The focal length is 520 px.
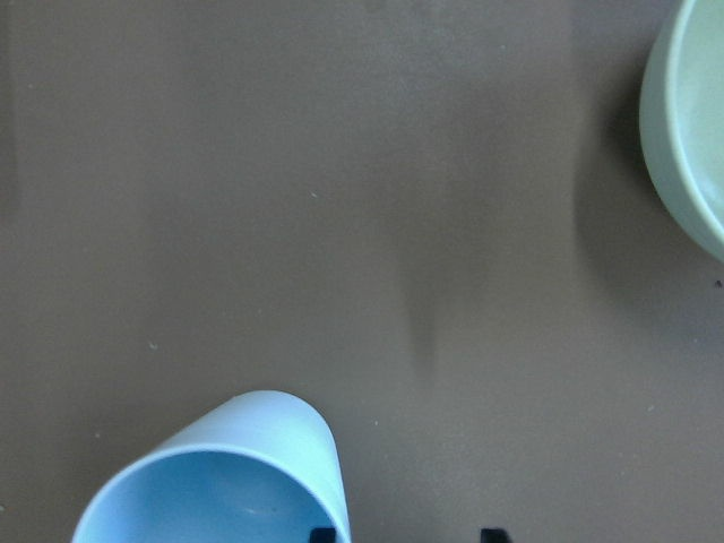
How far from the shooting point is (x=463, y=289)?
0.699ft

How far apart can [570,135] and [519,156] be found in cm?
2.2

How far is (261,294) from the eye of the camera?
21.4 centimetres

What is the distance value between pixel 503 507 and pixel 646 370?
0.269 ft

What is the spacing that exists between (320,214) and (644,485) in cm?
17.6

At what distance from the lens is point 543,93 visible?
0.680ft

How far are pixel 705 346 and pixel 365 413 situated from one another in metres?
0.142

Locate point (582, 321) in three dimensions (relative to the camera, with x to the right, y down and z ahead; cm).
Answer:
(8.9, 2.1, 21.3)

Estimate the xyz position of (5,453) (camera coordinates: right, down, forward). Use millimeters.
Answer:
(-151, 77, 220)

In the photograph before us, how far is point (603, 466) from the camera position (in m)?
0.217

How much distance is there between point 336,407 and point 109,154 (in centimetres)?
13.8

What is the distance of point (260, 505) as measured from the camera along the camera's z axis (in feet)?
0.706

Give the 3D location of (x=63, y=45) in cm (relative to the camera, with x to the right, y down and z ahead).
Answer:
(-12.0, -9.0, 20.8)

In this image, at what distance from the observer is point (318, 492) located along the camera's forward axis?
0.491 ft

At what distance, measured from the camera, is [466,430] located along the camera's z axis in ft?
0.712

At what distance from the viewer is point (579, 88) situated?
20.7 centimetres

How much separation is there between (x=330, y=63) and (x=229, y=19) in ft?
0.144

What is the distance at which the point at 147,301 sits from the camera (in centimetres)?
21.5
